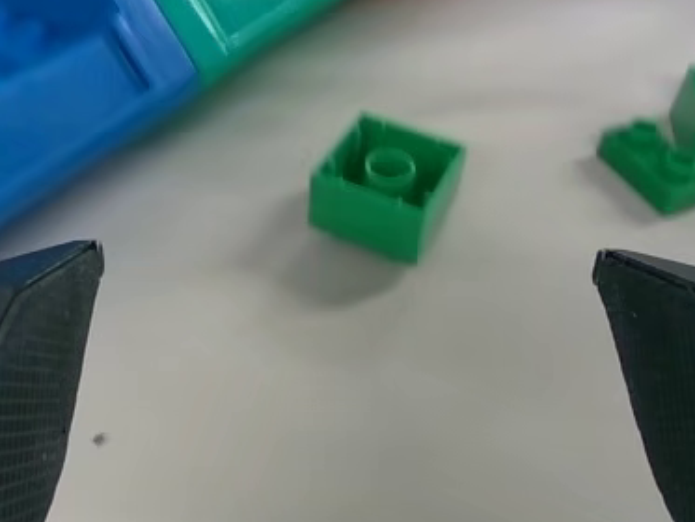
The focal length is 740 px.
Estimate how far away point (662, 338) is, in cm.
8.6
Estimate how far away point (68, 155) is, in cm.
17.8
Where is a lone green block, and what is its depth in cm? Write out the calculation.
Pixel: (386, 185)
Edge pixels: (359, 244), (406, 130)
Size in the image = √((406 − 359)² + (244 − 130)²) = 123 px
Actual size ≈ 3.4 cm
Distance from the camera = focal length × actual size / size in the image = 740 × 3.4 / 123 = 20.5 cm
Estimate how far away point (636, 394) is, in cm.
9.3
